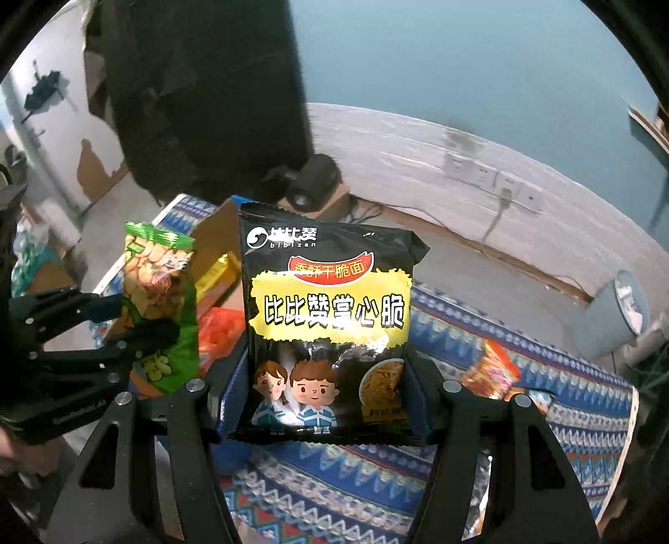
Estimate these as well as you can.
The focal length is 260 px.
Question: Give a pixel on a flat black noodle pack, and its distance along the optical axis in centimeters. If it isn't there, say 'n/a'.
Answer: 330,318, 9.5 centimetres

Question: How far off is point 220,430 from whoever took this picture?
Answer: Point 220,430 appears at a camera distance of 6.1 centimetres.

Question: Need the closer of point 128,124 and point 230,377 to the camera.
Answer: In the depth comparison of point 128,124 and point 230,377, the closer one is point 230,377.

